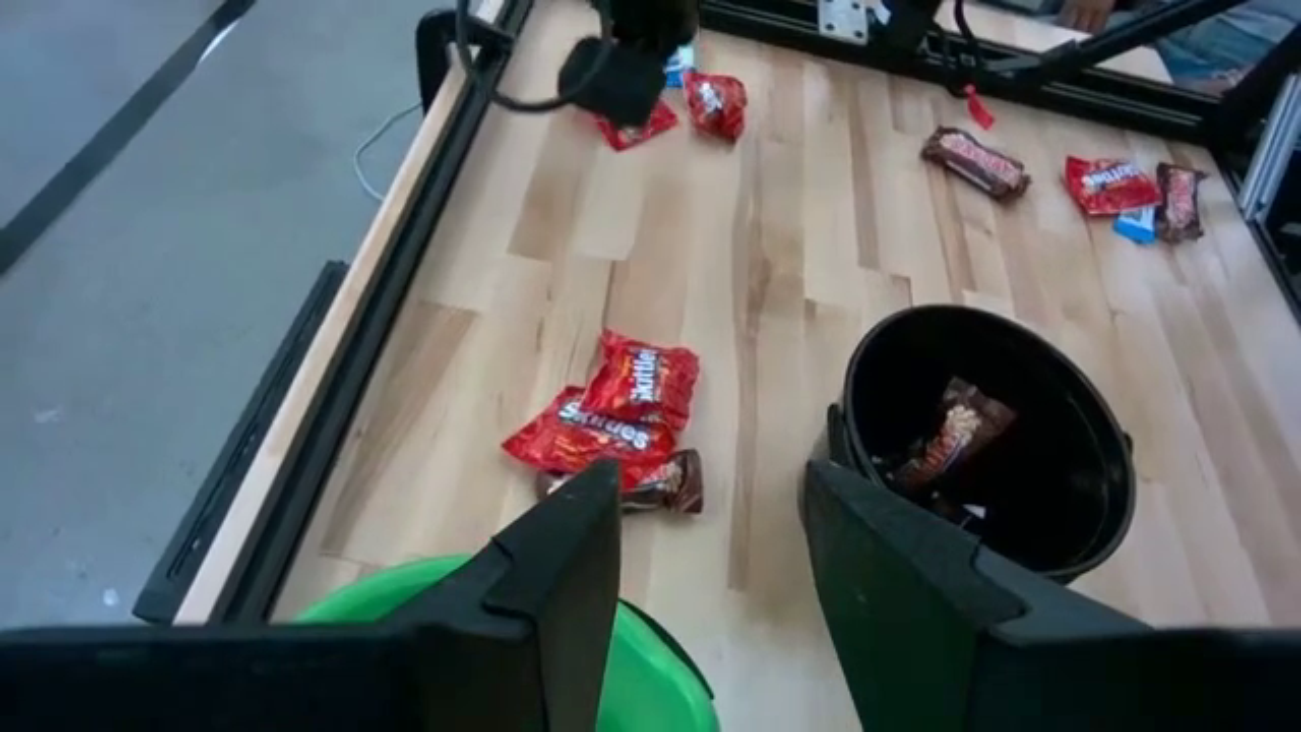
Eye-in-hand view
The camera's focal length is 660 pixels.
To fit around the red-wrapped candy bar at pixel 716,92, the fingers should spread 5.0 cm.
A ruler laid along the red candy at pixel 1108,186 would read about 8.2 cm.
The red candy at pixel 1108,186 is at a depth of 61.0 cm.
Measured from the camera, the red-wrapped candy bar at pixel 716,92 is 57.2 cm away.
